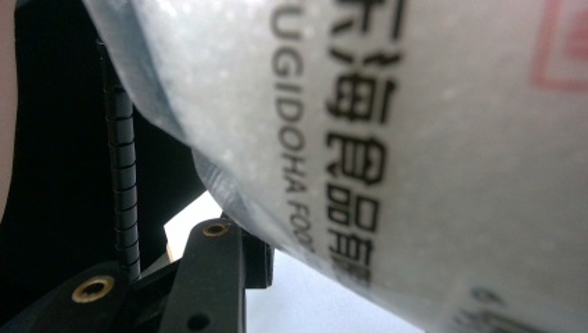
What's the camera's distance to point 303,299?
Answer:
roughly 9.8 in
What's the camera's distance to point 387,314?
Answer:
roughly 8.3 in
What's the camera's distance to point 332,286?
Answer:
roughly 9.6 in
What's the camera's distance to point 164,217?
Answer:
roughly 16.7 in
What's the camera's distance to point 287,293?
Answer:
roughly 10.2 in
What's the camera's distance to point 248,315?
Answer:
roughly 10.3 in
